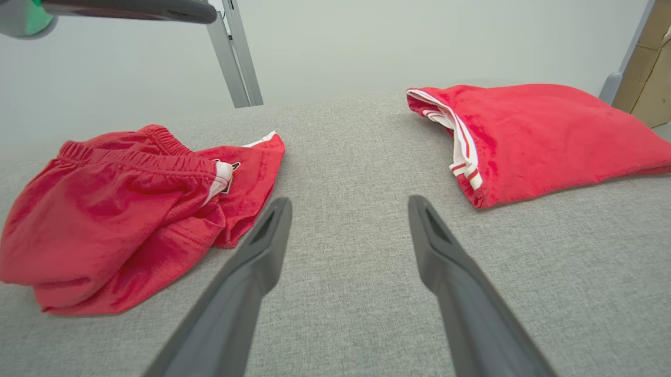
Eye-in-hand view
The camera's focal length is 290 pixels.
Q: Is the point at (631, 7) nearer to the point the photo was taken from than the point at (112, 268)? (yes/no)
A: No
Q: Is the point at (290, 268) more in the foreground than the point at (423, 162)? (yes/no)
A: Yes
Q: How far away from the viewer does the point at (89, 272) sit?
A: 0.174 metres
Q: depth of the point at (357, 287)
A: 0.191 metres
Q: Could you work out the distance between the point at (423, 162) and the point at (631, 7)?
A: 0.836 metres
